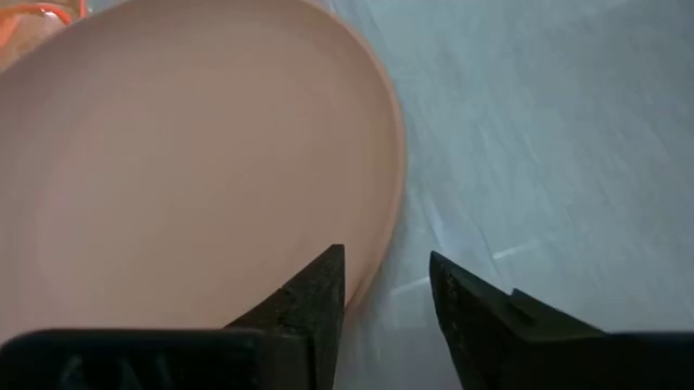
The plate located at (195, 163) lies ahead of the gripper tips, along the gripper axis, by 6.6 centimeters.
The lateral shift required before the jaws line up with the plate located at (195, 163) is 8.4 centimeters to the left.
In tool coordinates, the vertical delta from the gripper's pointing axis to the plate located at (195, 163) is 1.3 centimeters up.
